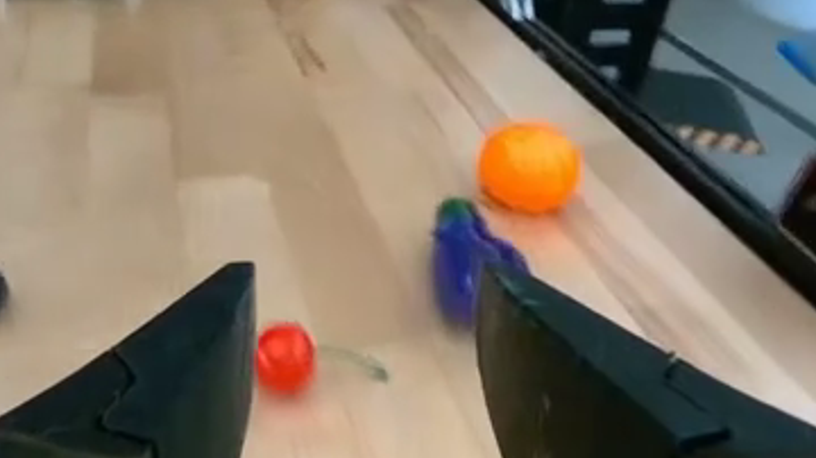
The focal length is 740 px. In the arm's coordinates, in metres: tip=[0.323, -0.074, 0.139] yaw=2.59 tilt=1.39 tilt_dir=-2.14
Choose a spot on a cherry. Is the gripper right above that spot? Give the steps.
Cherry: pixel (284, 352)
Where the gripper would land: below the image
Offset right in the image ~ -0.009 m
Offset up in the image ~ 0.110 m
Image right, in the arm's axes = (cos(yaw), sin(yaw)) = (cos(2.59), sin(2.59)) = (-0.852, 0.524)
Image up, in the arm's axes = (-sin(yaw), cos(yaw)) = (-0.524, -0.852)
Move = offset right * image right + offset up * image up = -0.009 * (-0.852, 0.524) + 0.110 * (-0.524, -0.852) = (-0.050, -0.098) m
Target = tip + move = (0.323, -0.074) + (-0.050, -0.098) = (0.273, -0.172) m
Length of the move = sqrt((-0.050)**2 + (-0.098)**2) = 0.110 m
Lined up (within 0.02 m)? 0.110 >= 0.02, so no
